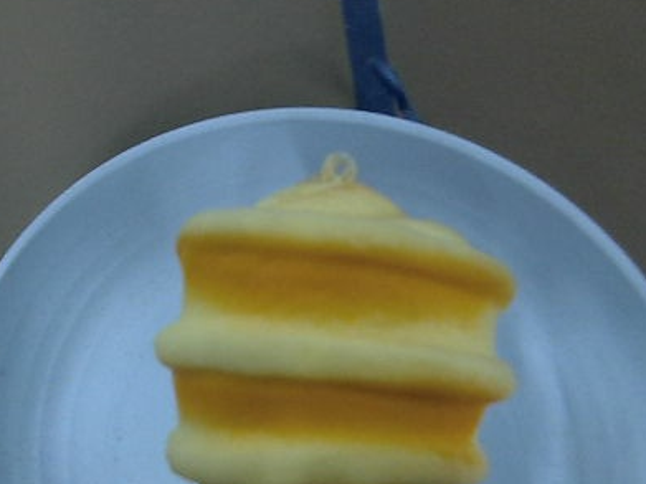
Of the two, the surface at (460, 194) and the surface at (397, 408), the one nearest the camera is the surface at (397, 408).
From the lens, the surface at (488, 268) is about 0.135 m away.
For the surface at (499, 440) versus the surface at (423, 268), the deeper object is the surface at (499, 440).
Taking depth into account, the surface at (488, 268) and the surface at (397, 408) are 0.029 m apart.
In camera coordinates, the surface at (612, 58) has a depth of 0.205 m.
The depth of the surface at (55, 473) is 0.221 m.
